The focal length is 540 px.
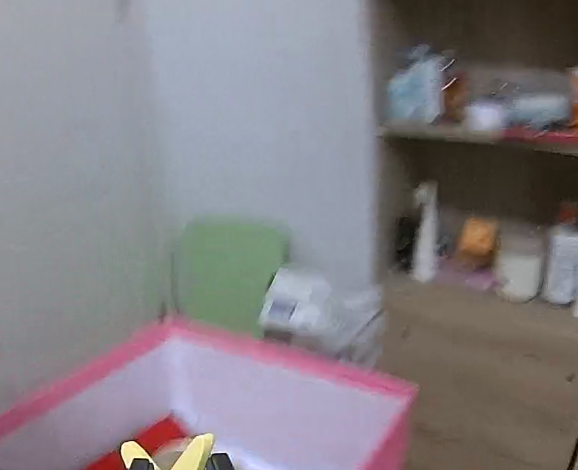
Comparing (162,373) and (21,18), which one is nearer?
(162,373)

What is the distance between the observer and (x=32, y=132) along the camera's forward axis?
1378mm

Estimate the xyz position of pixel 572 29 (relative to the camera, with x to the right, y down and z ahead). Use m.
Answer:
(0.633, -0.472, 1.043)

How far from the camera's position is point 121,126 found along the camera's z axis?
1656 mm

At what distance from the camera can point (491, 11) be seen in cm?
113.3

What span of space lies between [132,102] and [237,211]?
484 millimetres

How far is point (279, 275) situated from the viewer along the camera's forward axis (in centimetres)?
149.4

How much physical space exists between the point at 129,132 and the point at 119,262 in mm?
418

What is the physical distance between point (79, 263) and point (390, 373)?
0.948 m

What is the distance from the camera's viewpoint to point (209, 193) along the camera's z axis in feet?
5.833

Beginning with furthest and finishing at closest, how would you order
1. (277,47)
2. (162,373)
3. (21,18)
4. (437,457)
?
1. (277,47)
2. (21,18)
3. (437,457)
4. (162,373)

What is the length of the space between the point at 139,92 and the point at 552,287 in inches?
52.25

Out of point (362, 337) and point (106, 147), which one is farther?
point (106, 147)

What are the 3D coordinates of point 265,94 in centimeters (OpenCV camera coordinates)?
(-5.6, -40.9, 157.6)

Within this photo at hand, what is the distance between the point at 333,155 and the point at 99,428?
122.6cm

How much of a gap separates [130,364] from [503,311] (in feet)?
2.685

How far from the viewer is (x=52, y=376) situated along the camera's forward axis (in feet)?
4.863

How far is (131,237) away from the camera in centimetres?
173.7

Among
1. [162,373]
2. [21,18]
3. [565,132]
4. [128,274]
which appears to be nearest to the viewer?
[162,373]

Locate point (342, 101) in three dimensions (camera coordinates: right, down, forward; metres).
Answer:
(0.150, -0.361, 1.459)

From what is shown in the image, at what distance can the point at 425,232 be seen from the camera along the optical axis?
3.742 feet

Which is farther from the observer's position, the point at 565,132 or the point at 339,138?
the point at 339,138

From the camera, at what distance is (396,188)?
118.5 centimetres
